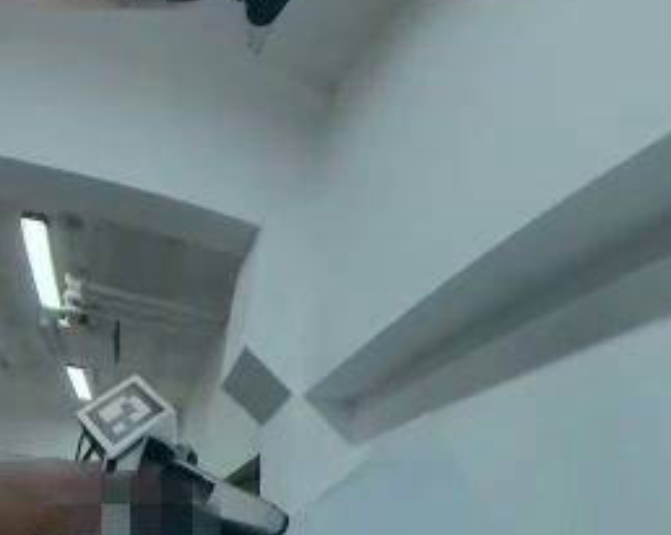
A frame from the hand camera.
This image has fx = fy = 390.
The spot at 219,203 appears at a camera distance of 158 cm.
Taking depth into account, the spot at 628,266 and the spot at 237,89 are 184 cm apart.
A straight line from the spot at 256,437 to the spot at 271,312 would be 88 cm long.
